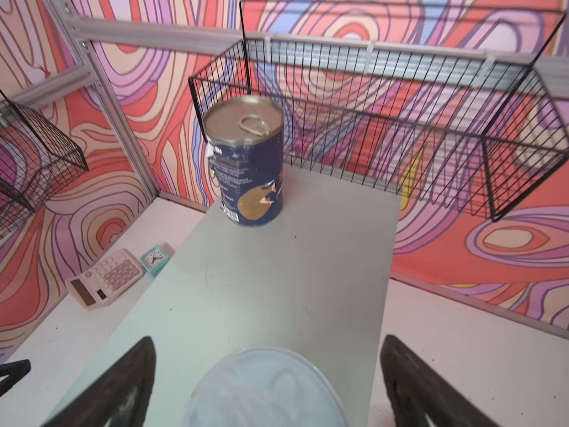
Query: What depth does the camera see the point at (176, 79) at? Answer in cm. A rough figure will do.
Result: ~51cm
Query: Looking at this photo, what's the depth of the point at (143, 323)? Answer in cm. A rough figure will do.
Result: ~21cm
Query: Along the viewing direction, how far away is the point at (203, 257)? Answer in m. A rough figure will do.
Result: ~0.25m
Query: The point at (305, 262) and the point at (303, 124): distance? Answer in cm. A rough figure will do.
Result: ~32cm
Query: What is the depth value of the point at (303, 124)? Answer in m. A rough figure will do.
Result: ~0.49m
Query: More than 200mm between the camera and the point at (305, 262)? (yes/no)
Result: Yes
